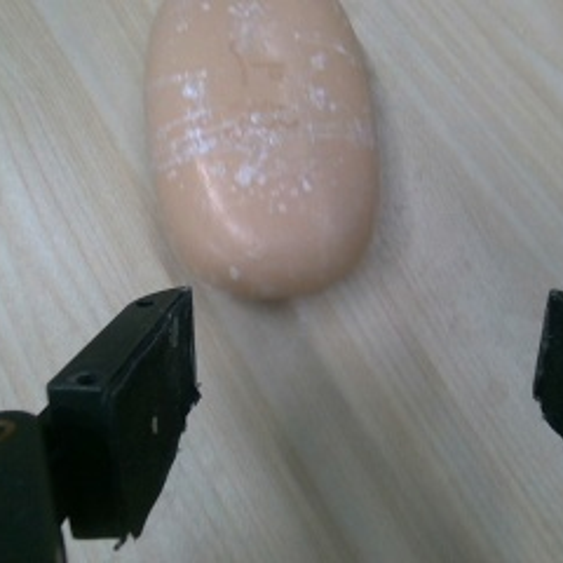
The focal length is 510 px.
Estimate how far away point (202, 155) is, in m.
0.12
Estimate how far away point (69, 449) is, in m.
0.07
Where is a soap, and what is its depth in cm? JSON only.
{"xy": [256, 87], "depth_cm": 11.9}
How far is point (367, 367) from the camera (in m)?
0.14
